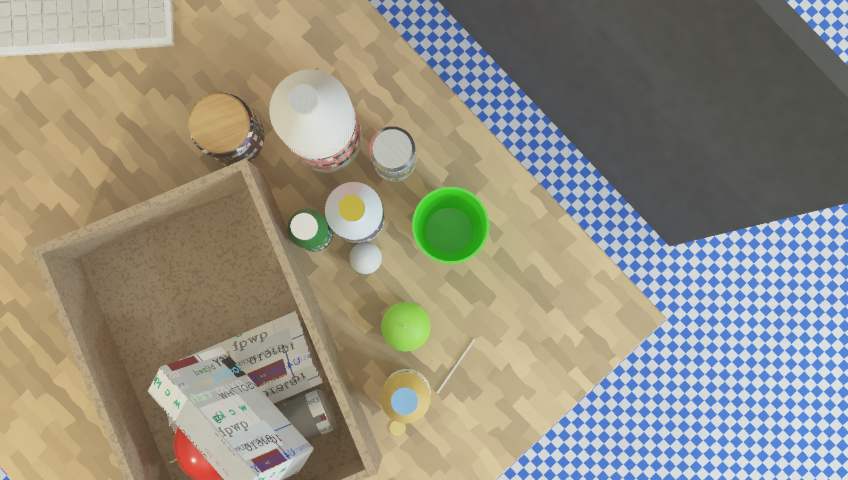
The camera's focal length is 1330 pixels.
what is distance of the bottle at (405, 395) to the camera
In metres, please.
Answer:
1.47 metres
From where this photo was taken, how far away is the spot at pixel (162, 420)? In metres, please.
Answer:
1.64 metres
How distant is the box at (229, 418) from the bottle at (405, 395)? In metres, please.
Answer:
0.20 metres
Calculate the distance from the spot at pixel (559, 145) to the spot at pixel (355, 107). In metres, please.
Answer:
0.86 metres
